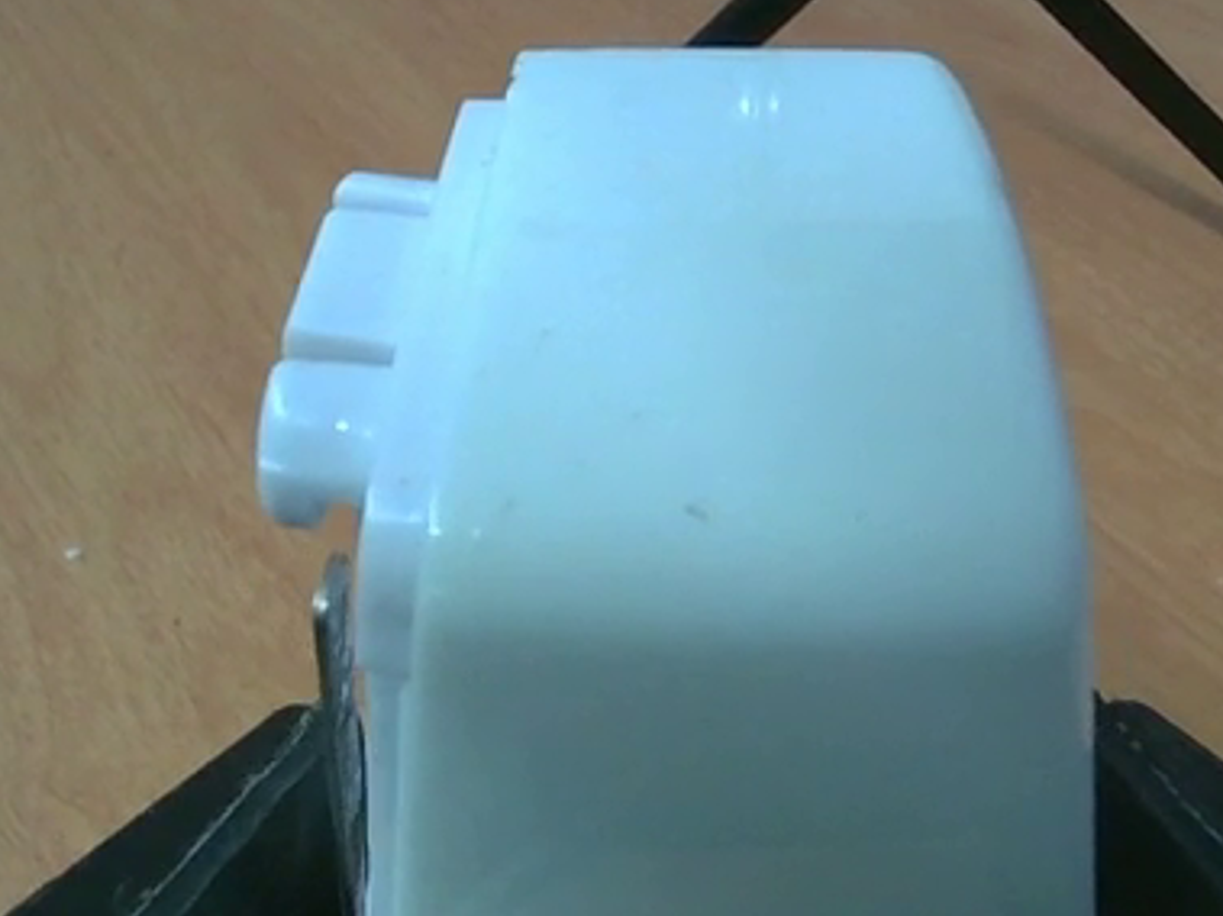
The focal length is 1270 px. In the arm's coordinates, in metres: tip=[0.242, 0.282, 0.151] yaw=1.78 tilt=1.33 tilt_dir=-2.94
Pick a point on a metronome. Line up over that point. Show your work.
Metronome: at (714, 530)
Going straight down, the gripper lands at: (712, 775)
Offset right in the picture: about 0.000 m
Offset up in the picture: about -0.010 m (measured in the arm's xy plane; from this camera angle, the point appears above the landing spot)
Picture right, in the arm's axes = (cos(yaw), sin(yaw)) = (cos(1.78), sin(1.78)) = (-0.208, 0.978)
Picture up, in the arm's axes = (-sin(yaw), cos(yaw)) = (-0.978, -0.208)
Move = offset right * picture right + offset up * picture up = 0.000 * (-0.208, 0.978) + (-0.010) * (-0.978, -0.208) = (0.010, 0.002) m
New position = tip + move = (0.242, 0.282) + (0.010, 0.002) = (0.252, 0.284) m
Length of the move = sqrt(0.010^2 + 0.002^2) = 0.010 m
Lined up already (within 0.02 m)? 0.010 < 0.02, so yes
